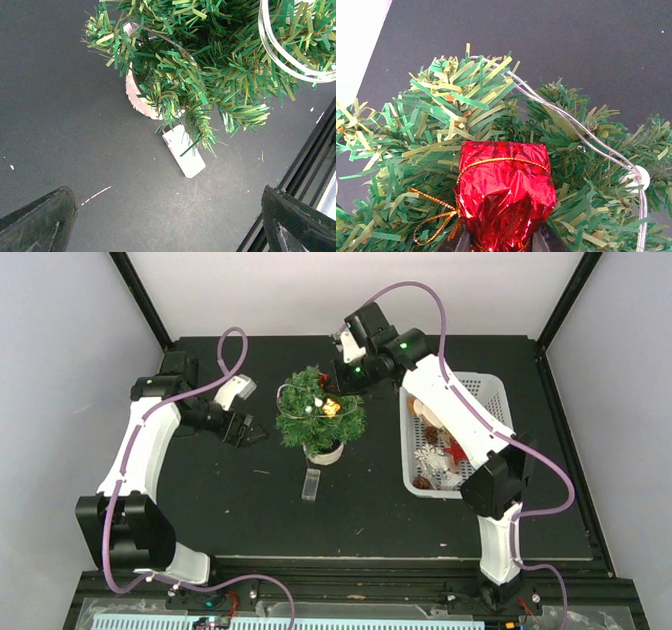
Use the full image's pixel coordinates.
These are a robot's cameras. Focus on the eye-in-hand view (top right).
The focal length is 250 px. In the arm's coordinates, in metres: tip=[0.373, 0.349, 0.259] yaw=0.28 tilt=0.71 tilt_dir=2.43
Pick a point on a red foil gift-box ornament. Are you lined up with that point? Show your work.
Red foil gift-box ornament: pixel (504, 197)
Spot straight below the gripper: (502, 232)
Error right in the image ~ 0.008 m
Error up in the image ~ 0.014 m
Image right, in the arm's axes = (cos(yaw), sin(yaw)) = (cos(0.28), sin(0.28)) = (0.961, 0.276)
Image up, in the arm's axes = (-sin(yaw), cos(yaw)) = (-0.276, 0.961)
Move = error right * image right + error up * image up = 0.008 * (0.961, 0.276) + 0.014 * (-0.276, 0.961) = (0.004, 0.016) m
New position = tip + move = (0.373, 0.349) + (0.004, 0.016) = (0.377, 0.365) m
Distance to move = sqrt(0.004**2 + 0.016**2) = 0.016 m
Lined up (within 0.02 m)? 0.016 < 0.02, so yes
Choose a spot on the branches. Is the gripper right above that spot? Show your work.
Branches: pixel (420, 183)
Spot straight below the gripper: (502, 232)
Error right in the image ~ -0.040 m
Error up in the image ~ 0.018 m
Image right, in the arm's axes = (cos(yaw), sin(yaw)) = (cos(0.28), sin(0.28)) = (0.961, 0.276)
Image up, in the arm's axes = (-sin(yaw), cos(yaw)) = (-0.276, 0.961)
Move = error right * image right + error up * image up = -0.040 * (0.961, 0.276) + 0.018 * (-0.276, 0.961) = (-0.043, 0.006) m
New position = tip + move = (0.373, 0.349) + (-0.043, 0.006) = (0.330, 0.355) m
Distance to move = sqrt((-0.043)**2 + 0.006**2) = 0.043 m
Lined up (within 0.02 m)? 0.043 >= 0.02, so no
